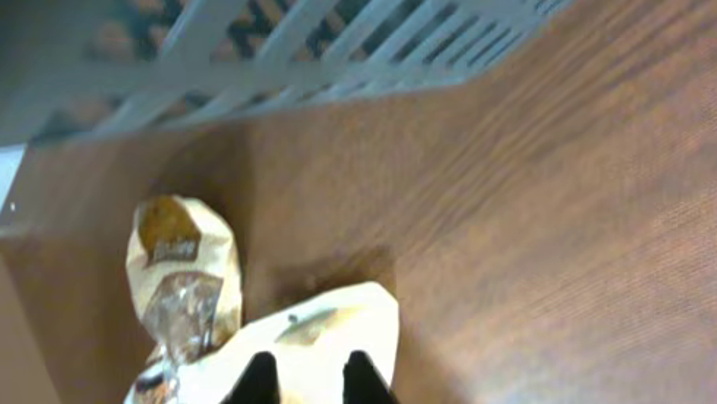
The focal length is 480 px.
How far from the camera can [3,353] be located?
2.126 feet

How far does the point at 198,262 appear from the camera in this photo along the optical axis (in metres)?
0.38

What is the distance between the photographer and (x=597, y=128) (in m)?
0.25

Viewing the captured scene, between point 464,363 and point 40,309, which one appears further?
point 40,309

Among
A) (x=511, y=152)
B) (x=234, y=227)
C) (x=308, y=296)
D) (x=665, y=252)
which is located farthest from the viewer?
(x=234, y=227)

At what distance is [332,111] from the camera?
331mm

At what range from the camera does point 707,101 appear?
0.22 metres

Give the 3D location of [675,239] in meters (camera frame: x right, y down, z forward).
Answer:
(0.150, 0.018, 0.234)

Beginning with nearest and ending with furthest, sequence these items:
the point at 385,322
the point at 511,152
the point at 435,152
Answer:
the point at 511,152 < the point at 435,152 < the point at 385,322

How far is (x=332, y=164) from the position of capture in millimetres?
337

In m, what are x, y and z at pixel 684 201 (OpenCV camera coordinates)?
(0.152, 0.000, 0.231)

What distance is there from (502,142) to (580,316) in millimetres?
103

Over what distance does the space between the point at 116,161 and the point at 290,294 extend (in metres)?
0.26

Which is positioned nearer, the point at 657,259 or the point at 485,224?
the point at 657,259

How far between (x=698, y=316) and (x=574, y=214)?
7.2 centimetres

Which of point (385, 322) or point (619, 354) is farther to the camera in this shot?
point (385, 322)

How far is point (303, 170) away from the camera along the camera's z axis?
0.35 meters

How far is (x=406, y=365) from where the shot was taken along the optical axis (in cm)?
32.6

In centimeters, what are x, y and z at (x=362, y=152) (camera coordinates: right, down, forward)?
(0.2, -3.3, 32.3)

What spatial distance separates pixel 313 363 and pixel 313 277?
68 mm

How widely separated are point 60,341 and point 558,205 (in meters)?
0.67

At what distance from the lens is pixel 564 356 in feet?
0.88

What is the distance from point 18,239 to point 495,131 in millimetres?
711
